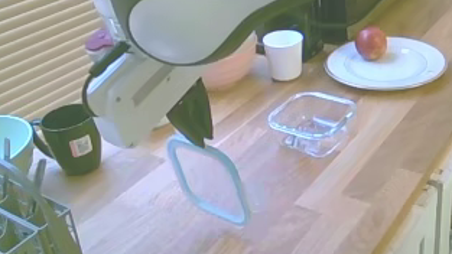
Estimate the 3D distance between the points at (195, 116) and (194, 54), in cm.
25.5
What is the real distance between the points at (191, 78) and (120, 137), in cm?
10.4
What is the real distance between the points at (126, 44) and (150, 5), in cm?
16.2
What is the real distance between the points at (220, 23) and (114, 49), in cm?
18.1
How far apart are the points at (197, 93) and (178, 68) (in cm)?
5.9
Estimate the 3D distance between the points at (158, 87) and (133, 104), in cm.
3.4
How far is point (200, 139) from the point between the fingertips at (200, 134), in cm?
1.7
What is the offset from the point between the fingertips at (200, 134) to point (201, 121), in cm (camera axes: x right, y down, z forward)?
0.6, -1.7, -2.0
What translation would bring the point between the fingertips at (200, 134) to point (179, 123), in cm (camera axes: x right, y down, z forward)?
-1.7, -1.7, -3.2
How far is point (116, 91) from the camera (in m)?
0.53
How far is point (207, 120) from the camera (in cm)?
67.8
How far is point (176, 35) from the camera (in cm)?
39.8
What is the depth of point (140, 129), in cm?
56.9
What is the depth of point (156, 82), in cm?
57.2
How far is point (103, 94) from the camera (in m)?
0.52
